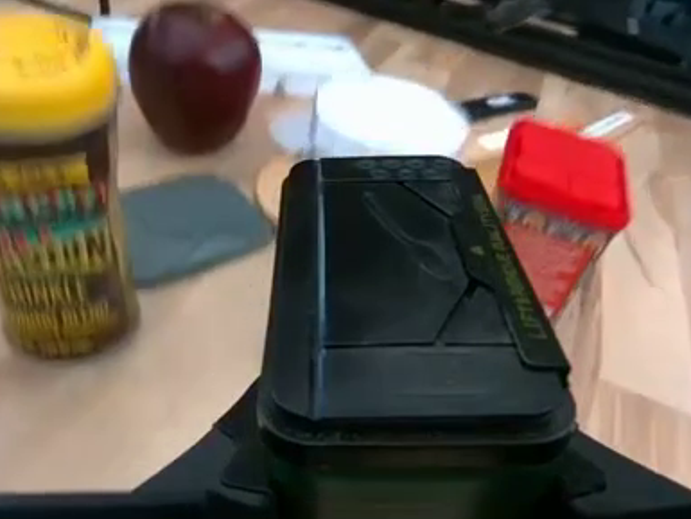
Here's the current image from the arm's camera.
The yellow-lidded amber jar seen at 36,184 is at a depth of 15.8 centimetres.
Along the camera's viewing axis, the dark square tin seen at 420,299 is 7.3 centimetres out.
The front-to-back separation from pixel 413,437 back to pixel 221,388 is 15.2 centimetres.
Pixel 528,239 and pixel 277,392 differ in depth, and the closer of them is pixel 277,392.
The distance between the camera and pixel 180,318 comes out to 23.4 centimetres.
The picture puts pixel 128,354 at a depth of 21.5 centimetres.
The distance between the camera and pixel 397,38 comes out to 57.7 centimetres.
